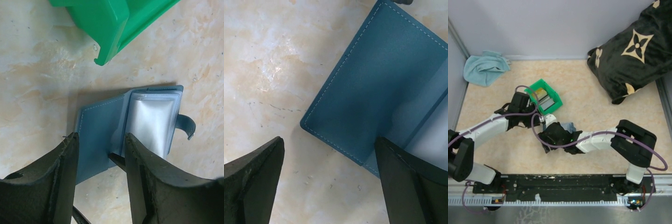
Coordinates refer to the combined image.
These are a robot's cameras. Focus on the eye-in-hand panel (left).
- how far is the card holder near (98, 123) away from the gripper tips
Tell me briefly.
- It's 2.6 inches.
